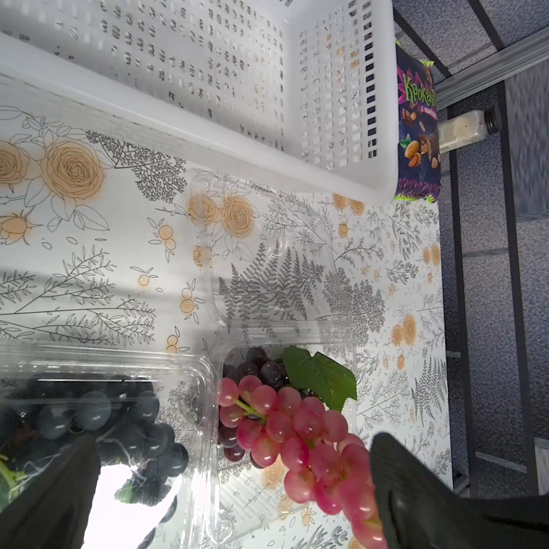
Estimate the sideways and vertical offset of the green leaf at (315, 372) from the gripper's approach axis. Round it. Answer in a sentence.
The in-plane displacement from the gripper axis to the green leaf at (315, 372) amounts to 8 centimeters to the right and 11 centimeters down.
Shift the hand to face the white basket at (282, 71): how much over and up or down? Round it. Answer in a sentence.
Aiming the tool tip at the white basket at (282, 71) without moving forward requires 6 centimeters to the right and 12 centimeters up.
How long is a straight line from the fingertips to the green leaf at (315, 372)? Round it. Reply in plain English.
Straight-line range from the fingertips to the green leaf at (315, 372): 19 centimeters.
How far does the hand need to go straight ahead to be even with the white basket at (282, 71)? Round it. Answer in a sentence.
In the pointing direction, the distance still to close between the jaws and the white basket at (282, 71) is 35 centimeters.
